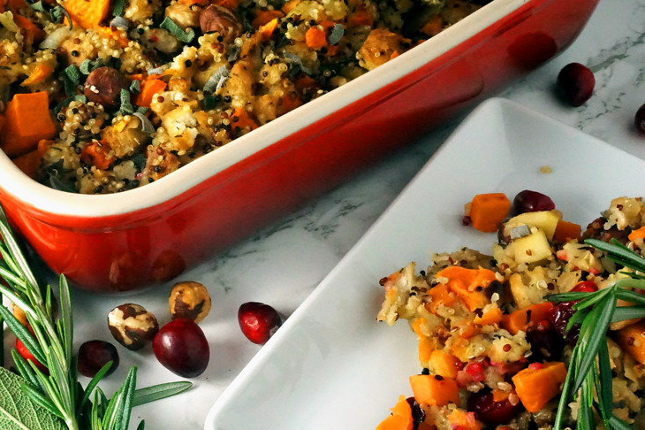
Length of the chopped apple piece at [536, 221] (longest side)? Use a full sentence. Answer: The object referred to as the chopped apple piece at [536, 221] is roughly 17 mm long.
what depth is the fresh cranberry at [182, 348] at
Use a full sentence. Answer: Along the camera's viewing axis, the fresh cranberry at [182, 348] is 343 mm out.
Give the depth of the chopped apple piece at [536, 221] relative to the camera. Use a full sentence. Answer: The range from the camera to the chopped apple piece at [536, 221] is 350 mm.
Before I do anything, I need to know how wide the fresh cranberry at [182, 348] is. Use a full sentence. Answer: Side to side, the width of the fresh cranberry at [182, 348] is about 15 mm.
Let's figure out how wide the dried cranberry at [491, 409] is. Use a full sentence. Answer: Measured across, the dried cranberry at [491, 409] comes to 9 mm.
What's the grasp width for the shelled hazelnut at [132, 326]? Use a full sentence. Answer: To fit around the shelled hazelnut at [132, 326], the fingers should spread 13 mm.
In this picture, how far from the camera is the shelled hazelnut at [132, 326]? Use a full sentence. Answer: The camera's distance to the shelled hazelnut at [132, 326] comes out to 350 mm.
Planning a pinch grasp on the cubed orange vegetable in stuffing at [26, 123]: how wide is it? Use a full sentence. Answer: Edge to edge, the cubed orange vegetable in stuffing at [26, 123] spans 17 mm.
